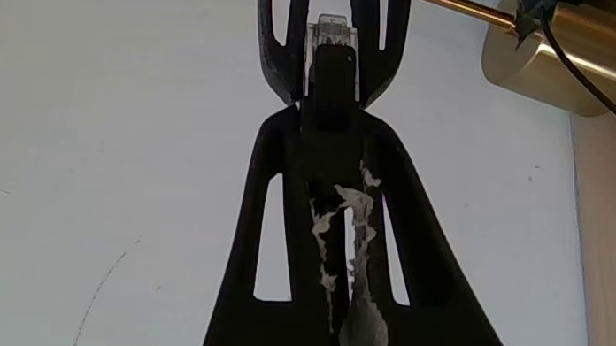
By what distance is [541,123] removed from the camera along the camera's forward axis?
0.604 m

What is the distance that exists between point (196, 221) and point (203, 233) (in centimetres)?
1.1

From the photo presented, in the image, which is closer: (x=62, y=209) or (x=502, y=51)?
(x=62, y=209)

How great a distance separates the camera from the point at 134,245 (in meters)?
0.432

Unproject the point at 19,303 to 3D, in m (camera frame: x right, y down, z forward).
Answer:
(-0.201, 0.090, 0.392)

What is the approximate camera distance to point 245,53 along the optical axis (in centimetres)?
53.5

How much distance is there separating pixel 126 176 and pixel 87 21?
15.6cm

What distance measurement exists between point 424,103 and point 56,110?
33.8 cm

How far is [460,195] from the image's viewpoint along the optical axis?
53.5 centimetres

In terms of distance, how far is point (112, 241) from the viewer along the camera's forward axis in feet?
1.407

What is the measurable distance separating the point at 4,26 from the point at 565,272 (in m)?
0.538

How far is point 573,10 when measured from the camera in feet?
1.718

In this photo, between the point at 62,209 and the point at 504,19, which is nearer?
the point at 62,209

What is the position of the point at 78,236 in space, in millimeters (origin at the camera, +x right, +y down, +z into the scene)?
(-171, 47, 423)

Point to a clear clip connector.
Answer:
[332, 35]

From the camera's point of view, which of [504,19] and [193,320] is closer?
[193,320]

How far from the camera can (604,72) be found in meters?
0.534

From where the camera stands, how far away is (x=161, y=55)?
1.672 ft
